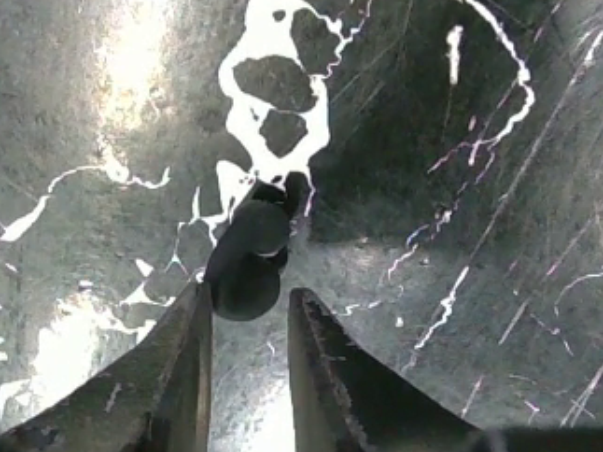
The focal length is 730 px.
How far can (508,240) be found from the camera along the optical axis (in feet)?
0.51

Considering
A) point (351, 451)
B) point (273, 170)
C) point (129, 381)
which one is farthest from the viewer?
point (273, 170)

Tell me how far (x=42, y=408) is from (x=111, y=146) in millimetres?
87

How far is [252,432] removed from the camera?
7.65 inches

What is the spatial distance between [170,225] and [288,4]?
5.8 cm

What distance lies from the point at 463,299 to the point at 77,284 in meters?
0.09

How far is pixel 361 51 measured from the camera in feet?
0.47

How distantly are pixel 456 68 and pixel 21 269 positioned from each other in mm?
117

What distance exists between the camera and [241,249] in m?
0.16

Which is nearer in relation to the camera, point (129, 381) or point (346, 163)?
point (129, 381)

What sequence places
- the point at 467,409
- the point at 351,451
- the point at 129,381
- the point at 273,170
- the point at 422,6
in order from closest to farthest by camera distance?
1. the point at 351,451
2. the point at 129,381
3. the point at 422,6
4. the point at 273,170
5. the point at 467,409

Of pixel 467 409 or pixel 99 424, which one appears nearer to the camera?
pixel 99 424

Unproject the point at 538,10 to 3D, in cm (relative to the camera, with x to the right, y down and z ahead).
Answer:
(4.3, -3.9, 13.4)

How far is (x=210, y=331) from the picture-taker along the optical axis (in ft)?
0.55

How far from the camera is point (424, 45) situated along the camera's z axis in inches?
5.52

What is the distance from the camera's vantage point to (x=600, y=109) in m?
0.14

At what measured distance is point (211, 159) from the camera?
6.26 inches

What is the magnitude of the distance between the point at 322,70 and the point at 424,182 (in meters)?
0.03

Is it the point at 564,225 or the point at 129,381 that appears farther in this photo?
the point at 564,225

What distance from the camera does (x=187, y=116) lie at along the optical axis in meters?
0.15

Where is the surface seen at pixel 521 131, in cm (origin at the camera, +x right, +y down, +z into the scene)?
(4.3, -1.8, 14.5)

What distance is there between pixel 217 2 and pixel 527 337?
0.324 ft

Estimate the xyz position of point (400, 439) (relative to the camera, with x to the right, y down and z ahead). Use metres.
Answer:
(0.010, 0.021, 0.074)
